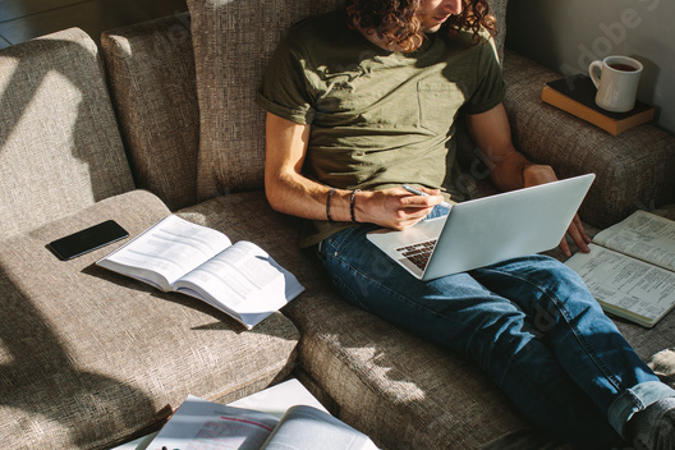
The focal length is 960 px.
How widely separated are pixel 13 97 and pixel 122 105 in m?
0.27

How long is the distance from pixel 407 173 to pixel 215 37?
0.54m

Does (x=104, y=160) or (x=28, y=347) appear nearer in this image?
(x=28, y=347)

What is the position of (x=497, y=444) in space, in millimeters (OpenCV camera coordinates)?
(282, 387, 1697)

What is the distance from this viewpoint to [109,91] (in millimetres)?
2327

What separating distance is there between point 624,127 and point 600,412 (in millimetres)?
884

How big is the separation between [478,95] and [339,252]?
0.55m

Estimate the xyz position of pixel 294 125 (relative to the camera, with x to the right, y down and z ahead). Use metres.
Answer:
(-0.10, -0.22, 2.13)

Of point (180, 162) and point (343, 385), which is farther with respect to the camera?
point (180, 162)

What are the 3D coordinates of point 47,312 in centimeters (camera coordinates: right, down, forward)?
(-59, 18, 191)

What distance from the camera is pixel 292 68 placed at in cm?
213

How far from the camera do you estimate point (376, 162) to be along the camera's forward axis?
2.14 metres

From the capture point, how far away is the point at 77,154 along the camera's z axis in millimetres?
2255

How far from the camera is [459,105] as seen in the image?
226 centimetres

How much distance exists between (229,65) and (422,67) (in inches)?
17.4

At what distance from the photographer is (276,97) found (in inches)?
83.6

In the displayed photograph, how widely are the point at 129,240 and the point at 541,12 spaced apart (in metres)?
1.31

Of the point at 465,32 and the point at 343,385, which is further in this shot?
the point at 465,32

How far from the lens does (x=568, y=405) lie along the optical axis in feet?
5.64

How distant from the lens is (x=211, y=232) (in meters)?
2.15

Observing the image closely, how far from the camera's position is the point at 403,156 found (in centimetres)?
217
